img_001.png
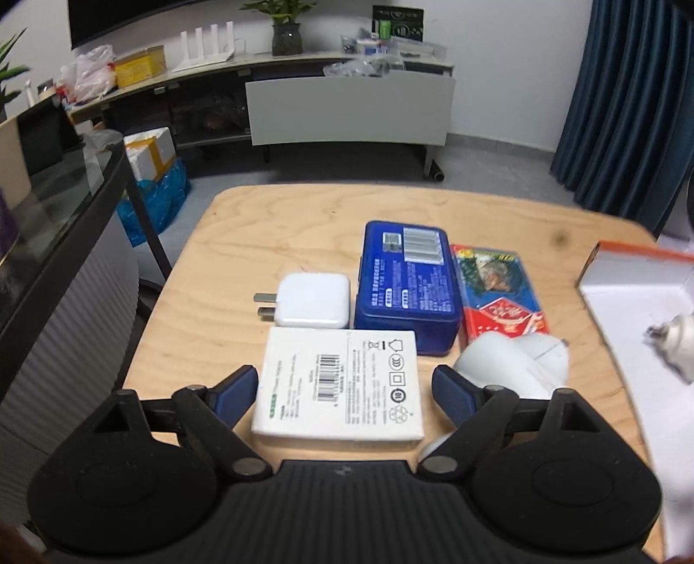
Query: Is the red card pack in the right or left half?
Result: Right
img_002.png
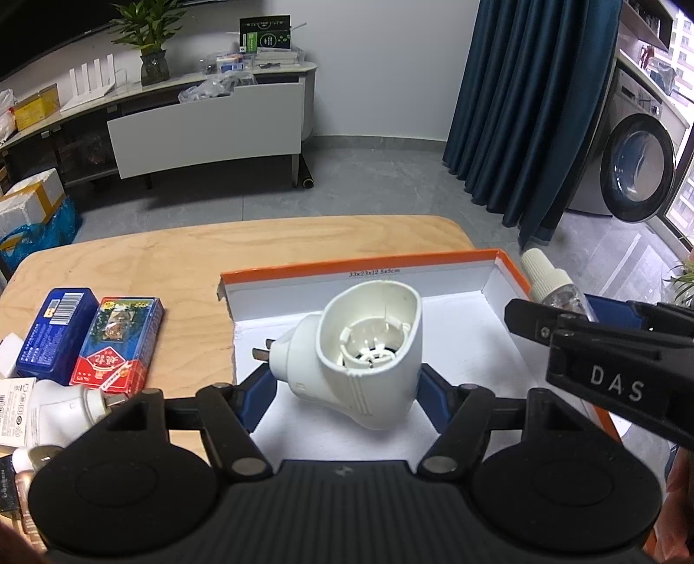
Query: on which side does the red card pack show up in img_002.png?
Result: Left
